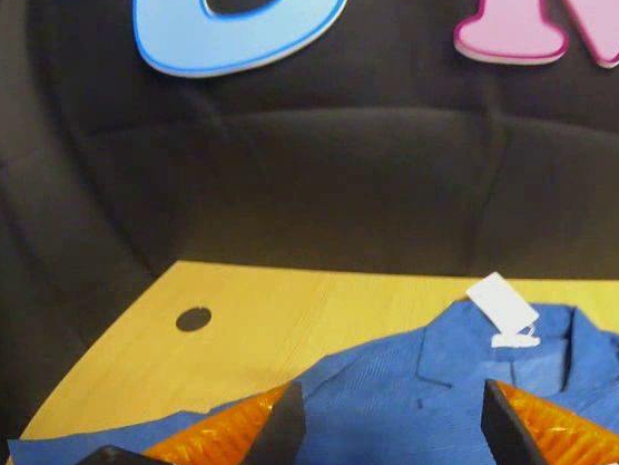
Query: How far would I have to move to get from point 518,168 to the yellow table seen at 293,309 in a straight line? A rough figure will do.
Result: 35 cm
Query: Point 518,168 is how far from the camera? A rough figure will do.
Result: 34 cm
Query: Which one is less deep in the scene, point 330,424 or the yellow table seen at 293,309?
Result: Point 330,424
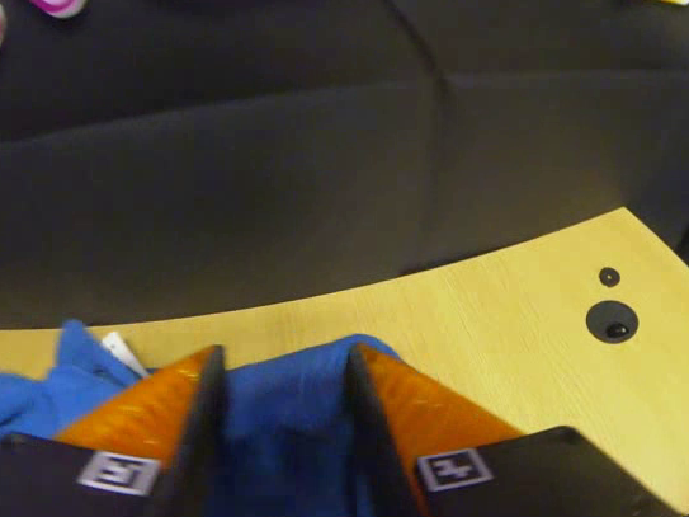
Query: How far would I have to move to get from point 202,371 to point 551,132 in a straight line? A rough figure will do.
Result: 31 cm
Query: Point 603,369 is how far from the camera? A rough figure will do.
Result: 28 cm
Query: Which one is less deep in the scene, point 202,371 or point 90,456?
Result: Point 90,456
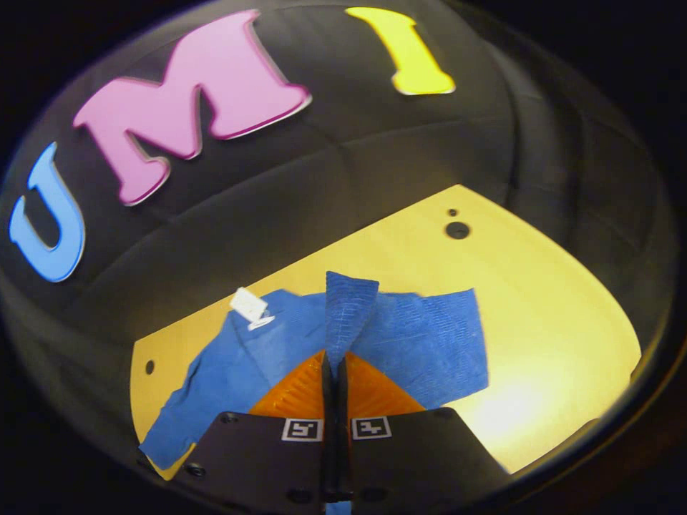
Query: How far would I have to move to get from point 278,203 to the white paper tag seen at 248,306 in a straight line? A rough figure will do.
Result: 24 cm
Query: The blue jacket seen at 425,343 is how far from the camera? A rough figure will do.
Result: 27 cm
Query: Which one is less deep in the scene, point 273,373 or the white paper tag seen at 248,306?
Result: Point 273,373
